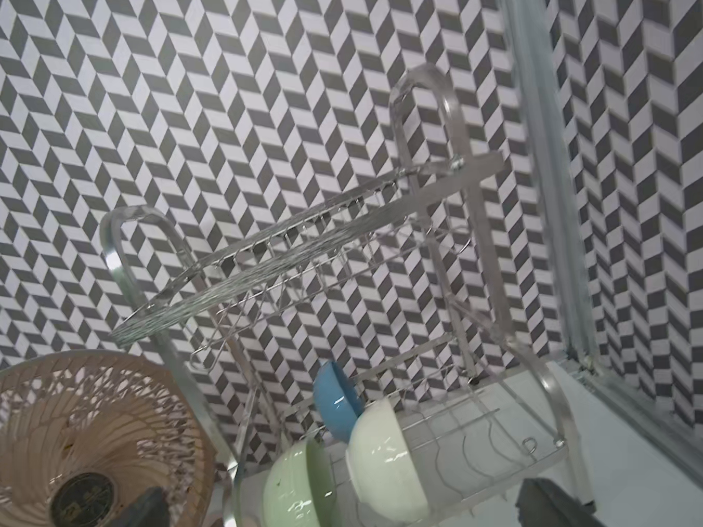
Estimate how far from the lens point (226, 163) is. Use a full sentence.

Judging by eye, point (226, 163) is 429 mm from the camera.

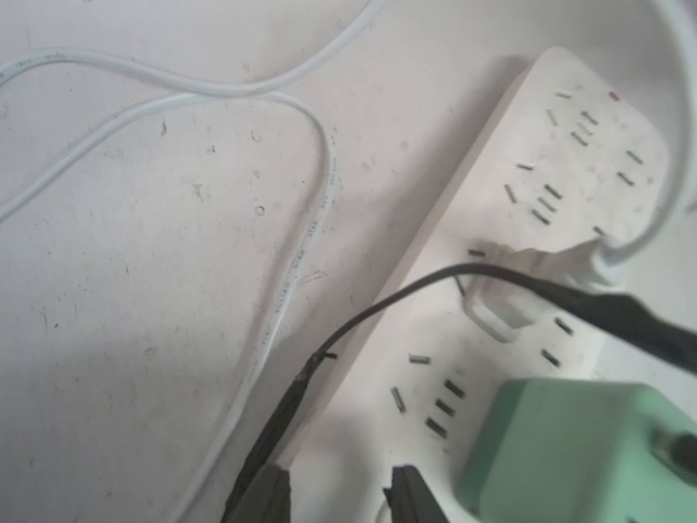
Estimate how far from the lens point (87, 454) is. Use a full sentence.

Judging by eye, point (87, 454) is 114 mm from the camera.

